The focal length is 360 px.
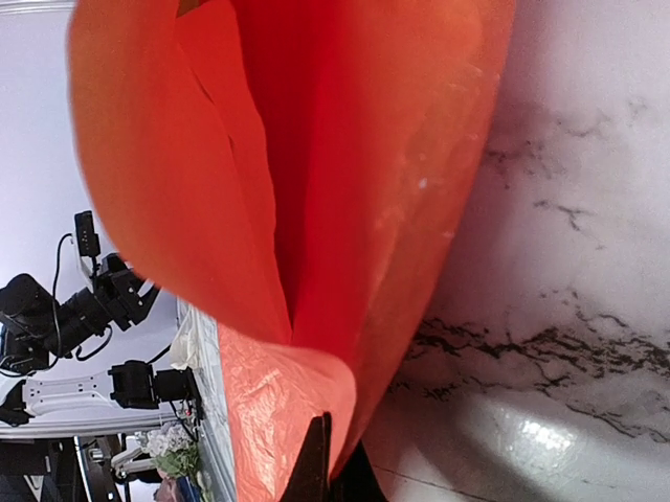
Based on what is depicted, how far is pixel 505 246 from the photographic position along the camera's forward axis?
7.0 centimetres

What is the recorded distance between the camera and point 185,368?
615mm

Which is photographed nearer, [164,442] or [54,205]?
[54,205]

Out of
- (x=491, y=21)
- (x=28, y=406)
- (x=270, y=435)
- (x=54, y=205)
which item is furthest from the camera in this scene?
(x=54, y=205)

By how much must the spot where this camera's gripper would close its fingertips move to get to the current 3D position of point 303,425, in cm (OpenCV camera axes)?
(-1.0, 1.5, 3.2)

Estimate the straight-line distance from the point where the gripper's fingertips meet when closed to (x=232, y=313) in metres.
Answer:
0.054

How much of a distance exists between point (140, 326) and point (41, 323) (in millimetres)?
489

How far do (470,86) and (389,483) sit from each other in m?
0.120

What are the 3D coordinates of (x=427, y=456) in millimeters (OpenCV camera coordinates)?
(29, 60, 89)

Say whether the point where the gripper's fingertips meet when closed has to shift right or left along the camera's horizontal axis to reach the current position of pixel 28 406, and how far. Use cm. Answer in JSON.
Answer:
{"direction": "left", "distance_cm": 54.2}

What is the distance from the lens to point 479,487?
0.235 feet

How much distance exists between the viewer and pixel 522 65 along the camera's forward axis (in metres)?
0.061

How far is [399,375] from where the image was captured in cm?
10.2

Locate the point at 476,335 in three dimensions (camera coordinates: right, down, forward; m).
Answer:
(0.035, 0.020, 0.077)

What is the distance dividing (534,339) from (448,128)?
47 millimetres

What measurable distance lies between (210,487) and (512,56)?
0.807m

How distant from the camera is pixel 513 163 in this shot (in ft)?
0.219

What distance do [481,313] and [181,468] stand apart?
92.6 centimetres

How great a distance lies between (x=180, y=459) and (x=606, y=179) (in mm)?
941

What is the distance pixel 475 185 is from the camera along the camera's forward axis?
0.076 meters

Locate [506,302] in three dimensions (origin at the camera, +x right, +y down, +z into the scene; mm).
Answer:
(38, 12, 70)

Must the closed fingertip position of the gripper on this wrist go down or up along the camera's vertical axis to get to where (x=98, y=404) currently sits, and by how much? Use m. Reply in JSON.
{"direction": "down", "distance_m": 0.231}

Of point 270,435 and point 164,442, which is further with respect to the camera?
point 164,442

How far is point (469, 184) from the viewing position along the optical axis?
7.3cm

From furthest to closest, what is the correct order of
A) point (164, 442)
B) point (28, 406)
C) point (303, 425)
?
point (164, 442) → point (28, 406) → point (303, 425)

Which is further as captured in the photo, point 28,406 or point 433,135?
point 28,406

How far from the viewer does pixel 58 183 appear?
2.044 feet
